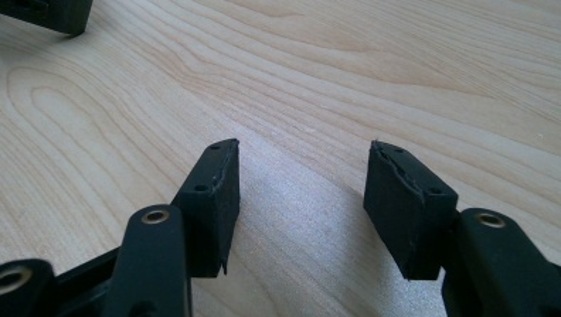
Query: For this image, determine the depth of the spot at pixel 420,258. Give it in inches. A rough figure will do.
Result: Estimated at 3 inches.
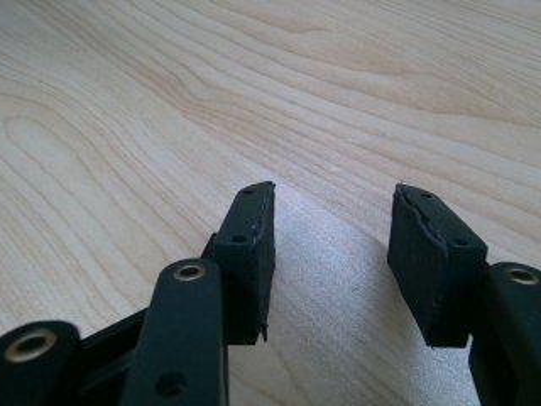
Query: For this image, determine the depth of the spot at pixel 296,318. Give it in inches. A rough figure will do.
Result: Estimated at 4 inches.
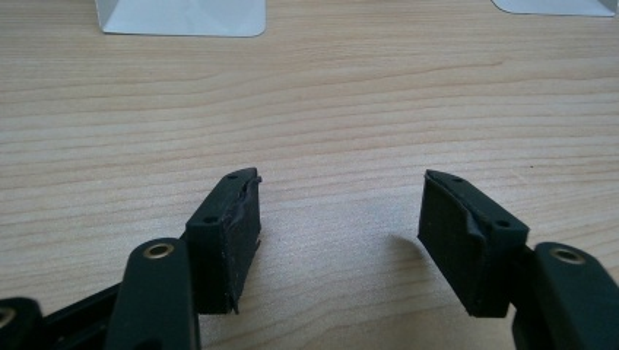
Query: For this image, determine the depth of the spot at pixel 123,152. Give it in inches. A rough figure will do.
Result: Estimated at 5 inches.
